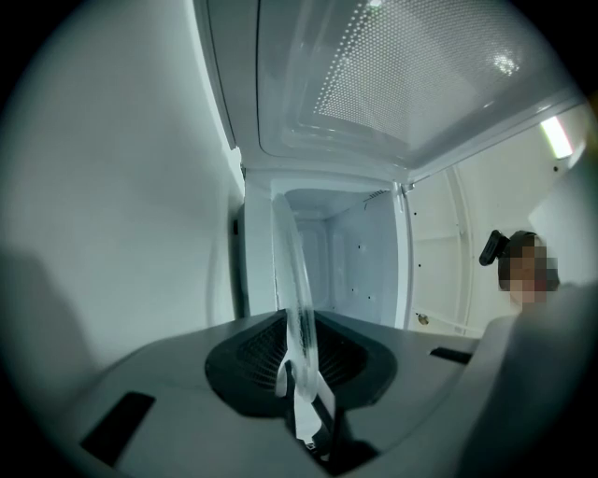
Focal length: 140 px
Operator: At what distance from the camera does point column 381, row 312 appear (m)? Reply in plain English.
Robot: Close to 0.213 meters.
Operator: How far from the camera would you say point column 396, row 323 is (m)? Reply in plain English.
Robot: Roughly 0.172 meters from the viewpoint.
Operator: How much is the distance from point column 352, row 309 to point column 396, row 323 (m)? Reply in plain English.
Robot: The distance is about 0.171 meters.
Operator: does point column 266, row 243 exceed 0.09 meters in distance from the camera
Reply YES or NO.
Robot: YES.
